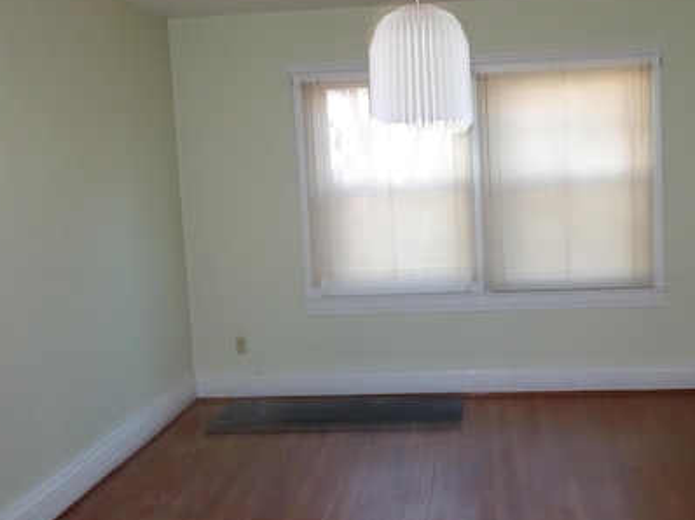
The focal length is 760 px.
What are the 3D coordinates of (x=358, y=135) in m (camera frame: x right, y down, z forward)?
(0.08, -0.80, 4.86)

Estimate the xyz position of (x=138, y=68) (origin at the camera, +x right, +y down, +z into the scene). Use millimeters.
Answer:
(-1220, -1124, 4571)

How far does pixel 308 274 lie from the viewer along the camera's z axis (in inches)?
197

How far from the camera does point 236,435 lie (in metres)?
4.46

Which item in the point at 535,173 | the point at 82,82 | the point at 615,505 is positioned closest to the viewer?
the point at 615,505

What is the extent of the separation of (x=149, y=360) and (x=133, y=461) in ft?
2.12

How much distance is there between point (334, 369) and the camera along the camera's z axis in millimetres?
5073

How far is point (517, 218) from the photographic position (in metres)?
4.75

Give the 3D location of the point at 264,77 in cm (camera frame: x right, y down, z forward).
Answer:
(-53, -117, 494)

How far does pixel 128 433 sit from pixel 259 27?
2.61 m

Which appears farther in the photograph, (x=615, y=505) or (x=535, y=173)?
(x=535, y=173)

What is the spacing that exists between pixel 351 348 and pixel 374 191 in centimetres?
106

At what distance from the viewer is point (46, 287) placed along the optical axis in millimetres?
3562

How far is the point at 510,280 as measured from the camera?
4.82m

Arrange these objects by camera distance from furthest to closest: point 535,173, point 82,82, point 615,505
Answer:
point 535,173, point 82,82, point 615,505

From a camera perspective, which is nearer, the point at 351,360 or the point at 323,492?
the point at 323,492

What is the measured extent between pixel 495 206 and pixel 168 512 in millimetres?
2624

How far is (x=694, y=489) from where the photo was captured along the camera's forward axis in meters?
3.31

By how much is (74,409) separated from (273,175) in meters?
1.96

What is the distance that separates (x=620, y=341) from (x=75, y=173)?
11.0 feet

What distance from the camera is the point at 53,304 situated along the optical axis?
142 inches

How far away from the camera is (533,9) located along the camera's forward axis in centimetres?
462
